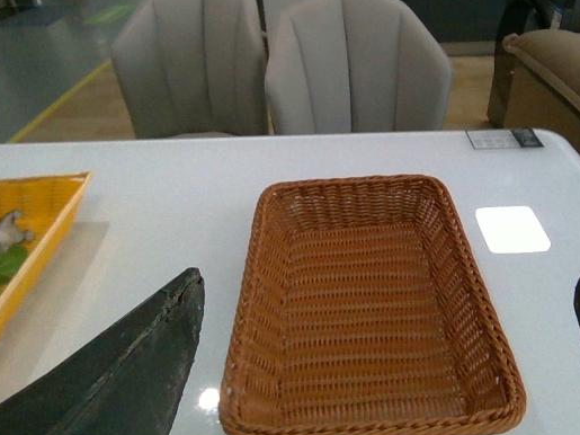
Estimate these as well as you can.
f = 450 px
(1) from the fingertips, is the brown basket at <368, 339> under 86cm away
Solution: Yes
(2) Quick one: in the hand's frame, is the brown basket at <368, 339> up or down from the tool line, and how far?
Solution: Down 30.2cm
